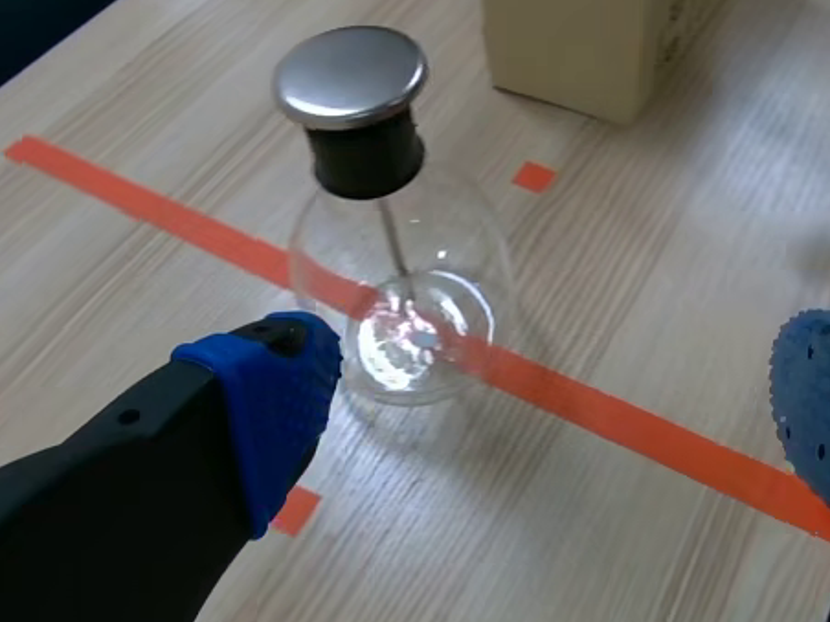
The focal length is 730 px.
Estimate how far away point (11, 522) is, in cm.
6.5
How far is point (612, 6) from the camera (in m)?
0.360
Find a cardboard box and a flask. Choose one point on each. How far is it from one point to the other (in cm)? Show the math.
Cardboard box: at (592, 10), depth: about 36.8 cm
Flask: at (395, 252), depth: about 27.2 cm
Gap across the image: about 15.8 cm
Depth gap = 36.8 - 27.2 = 9.6 cm
Total distance = sqrt(gap across the image^2 + depth gap^2) = sqrt(15.8^2 + 9.6^2) = 18.5 cm
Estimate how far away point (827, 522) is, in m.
0.284
